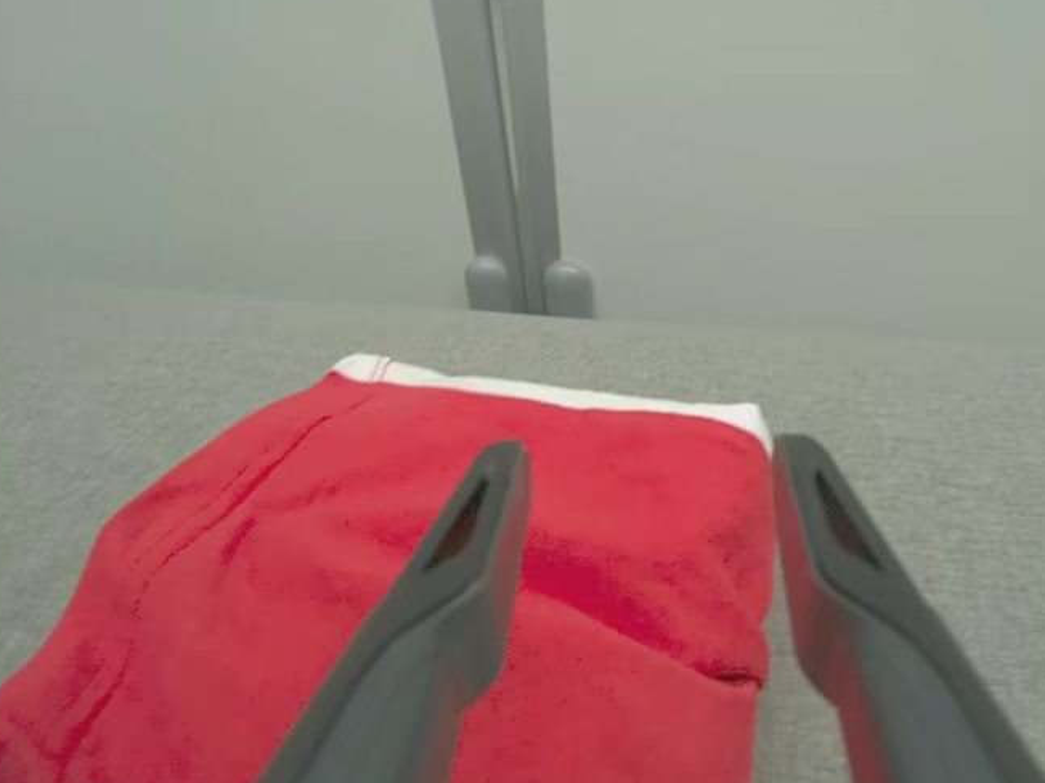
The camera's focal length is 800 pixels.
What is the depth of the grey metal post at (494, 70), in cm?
59.2
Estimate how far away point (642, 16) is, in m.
0.52
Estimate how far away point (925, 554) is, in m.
0.24
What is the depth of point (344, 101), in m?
0.60
